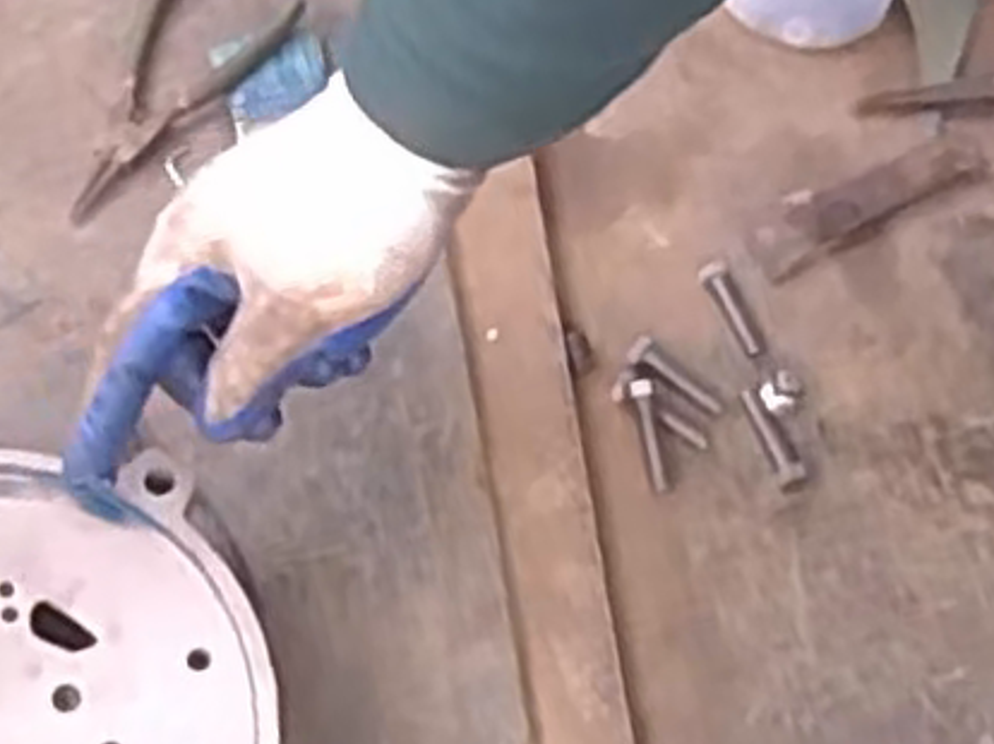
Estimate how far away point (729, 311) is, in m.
0.689
